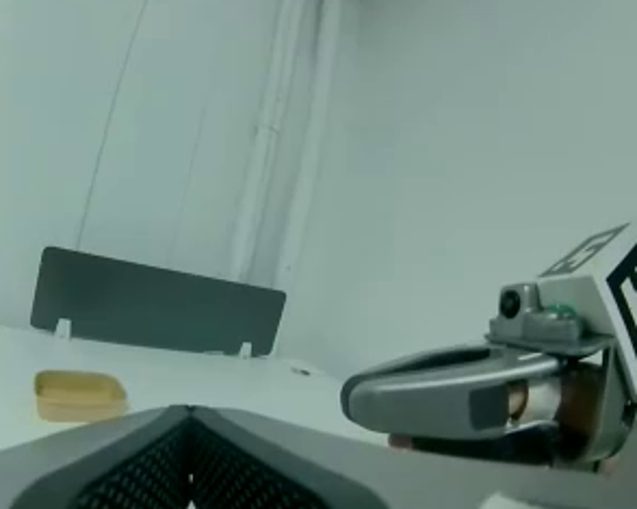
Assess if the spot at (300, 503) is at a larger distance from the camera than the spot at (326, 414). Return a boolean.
false
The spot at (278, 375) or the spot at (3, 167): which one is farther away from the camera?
spot at (278, 375)
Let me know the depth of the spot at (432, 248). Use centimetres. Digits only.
107.3
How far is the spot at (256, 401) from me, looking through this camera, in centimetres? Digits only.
78.6
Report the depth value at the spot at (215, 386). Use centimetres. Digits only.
78.3
